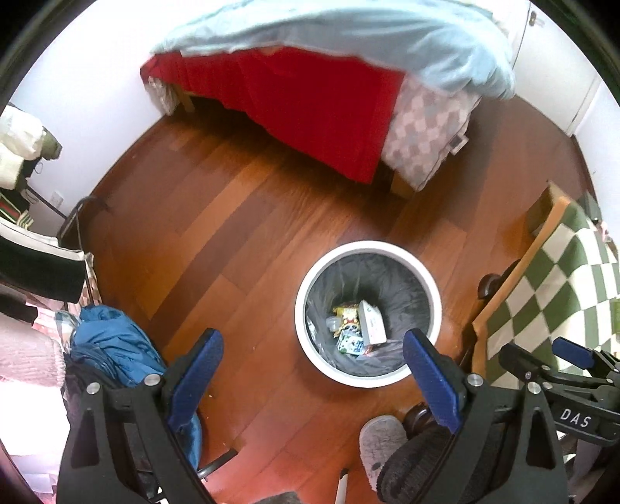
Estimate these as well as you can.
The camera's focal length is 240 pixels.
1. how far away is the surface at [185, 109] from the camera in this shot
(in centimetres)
108.4
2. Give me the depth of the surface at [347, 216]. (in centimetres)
72.7
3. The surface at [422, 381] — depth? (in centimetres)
8.6
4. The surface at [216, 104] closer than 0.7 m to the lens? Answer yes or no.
no
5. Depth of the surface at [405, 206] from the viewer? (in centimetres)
72.5
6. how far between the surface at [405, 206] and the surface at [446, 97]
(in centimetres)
42.3
